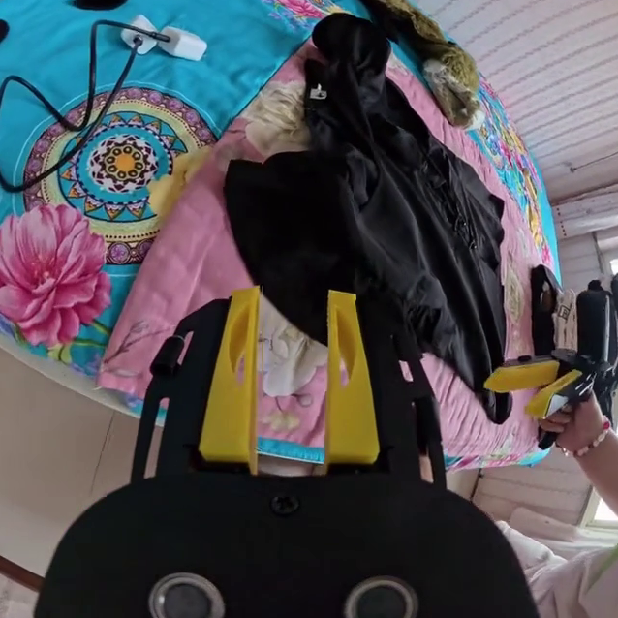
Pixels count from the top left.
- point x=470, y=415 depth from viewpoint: 42.7 centimetres
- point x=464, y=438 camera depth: 42.6 centimetres
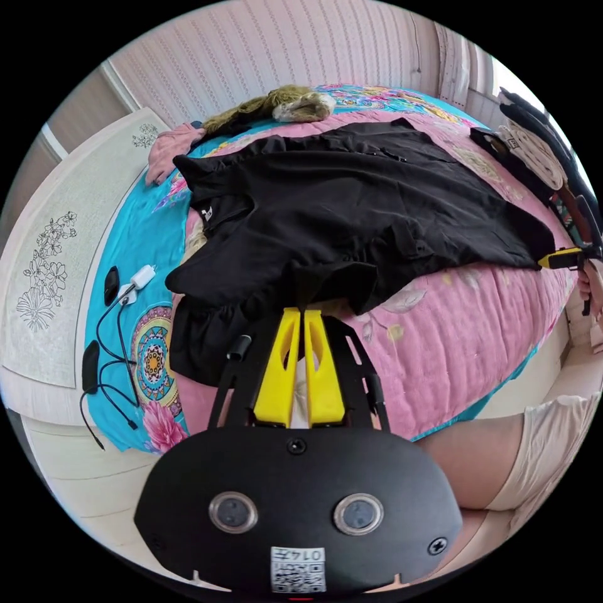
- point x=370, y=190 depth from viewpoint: 19.8 centimetres
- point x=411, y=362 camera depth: 14.8 centimetres
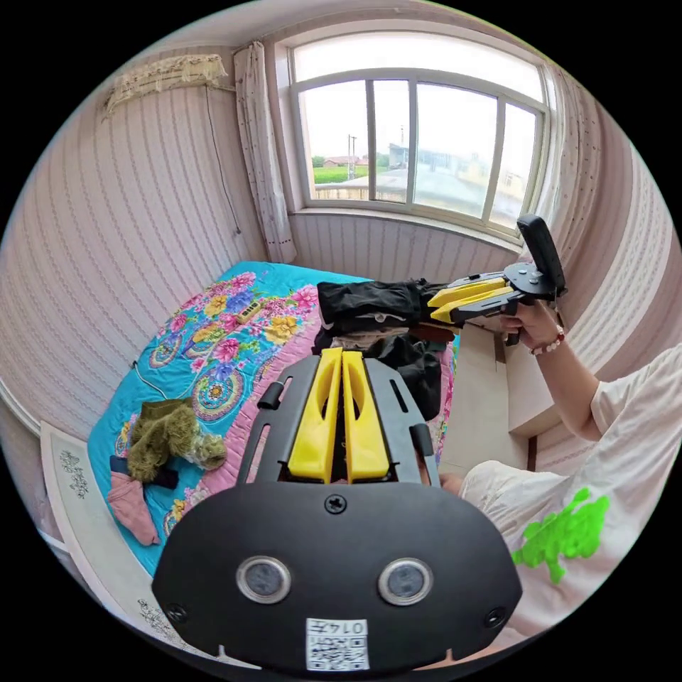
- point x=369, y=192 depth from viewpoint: 138.8 centimetres
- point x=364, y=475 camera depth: 6.0 centimetres
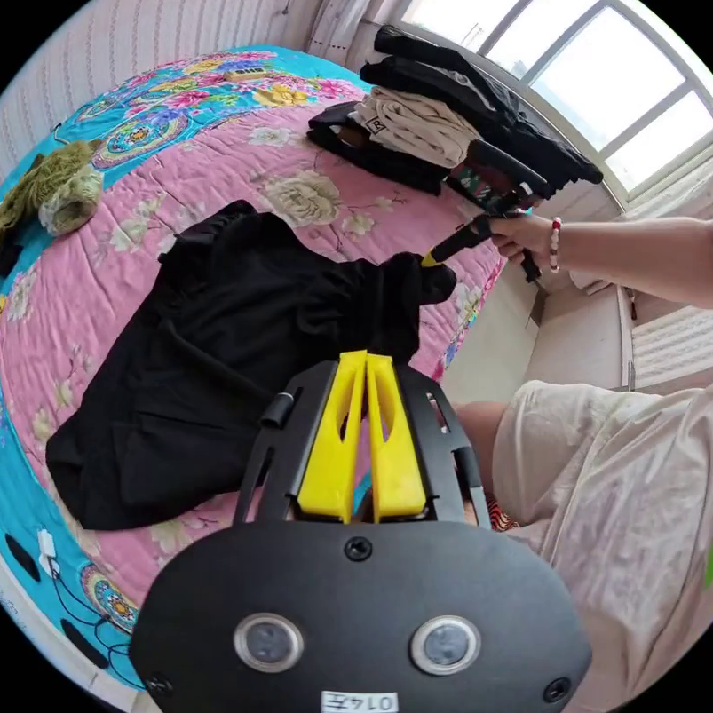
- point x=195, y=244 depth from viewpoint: 29.0 centimetres
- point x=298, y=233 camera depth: 41.4 centimetres
